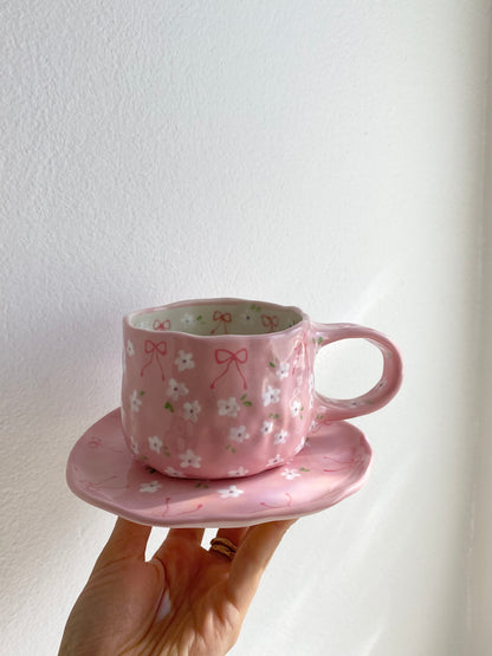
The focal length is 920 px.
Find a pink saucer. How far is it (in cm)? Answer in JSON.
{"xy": [218, 498], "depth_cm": 43.0}
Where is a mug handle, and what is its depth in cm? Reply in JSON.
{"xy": [379, 388], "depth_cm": 49.7}
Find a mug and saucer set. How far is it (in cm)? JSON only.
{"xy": [227, 419], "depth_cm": 43.7}
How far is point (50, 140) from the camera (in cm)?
48.0
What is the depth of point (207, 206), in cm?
55.2
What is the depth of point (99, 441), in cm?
48.8
